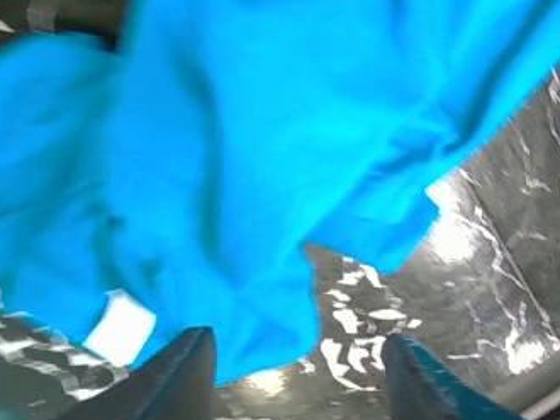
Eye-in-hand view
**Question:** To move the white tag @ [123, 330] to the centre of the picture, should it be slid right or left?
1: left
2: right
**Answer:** 2: right

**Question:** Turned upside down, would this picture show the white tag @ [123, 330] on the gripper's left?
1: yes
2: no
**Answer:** 2: no

